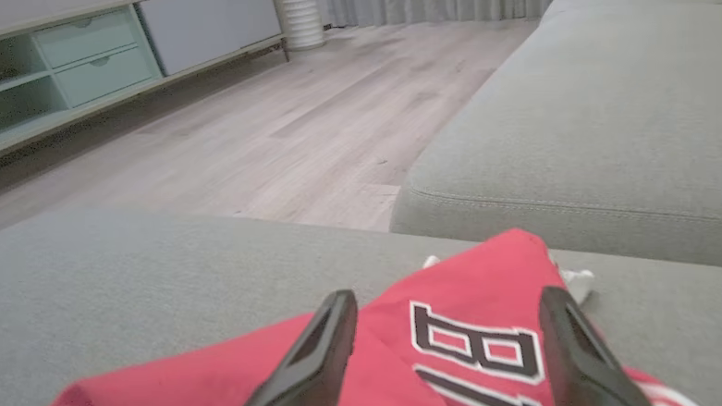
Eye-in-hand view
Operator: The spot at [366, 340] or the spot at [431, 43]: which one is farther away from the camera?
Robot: the spot at [431, 43]
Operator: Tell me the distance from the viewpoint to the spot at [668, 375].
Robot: 7.6 inches
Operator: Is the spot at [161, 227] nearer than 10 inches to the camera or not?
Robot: no
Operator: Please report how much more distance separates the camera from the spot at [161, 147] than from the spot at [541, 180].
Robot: 59.7 inches
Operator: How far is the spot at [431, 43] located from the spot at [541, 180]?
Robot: 104.2 inches
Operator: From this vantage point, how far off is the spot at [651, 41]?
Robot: 30.7 inches
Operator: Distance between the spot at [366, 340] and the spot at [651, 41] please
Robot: 33.5 inches
